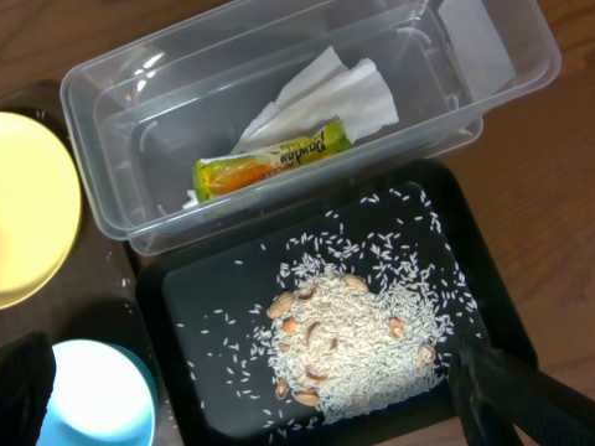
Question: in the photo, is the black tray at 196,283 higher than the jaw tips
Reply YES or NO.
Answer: YES

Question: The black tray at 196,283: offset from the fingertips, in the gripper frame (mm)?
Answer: left: 46 millimetres, then down: 126 millimetres, then forward: 228 millimetres

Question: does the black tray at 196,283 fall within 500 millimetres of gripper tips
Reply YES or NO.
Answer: YES

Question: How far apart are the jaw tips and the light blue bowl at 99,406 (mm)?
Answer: approximately 313 millimetres

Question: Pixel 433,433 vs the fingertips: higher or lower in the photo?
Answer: lower

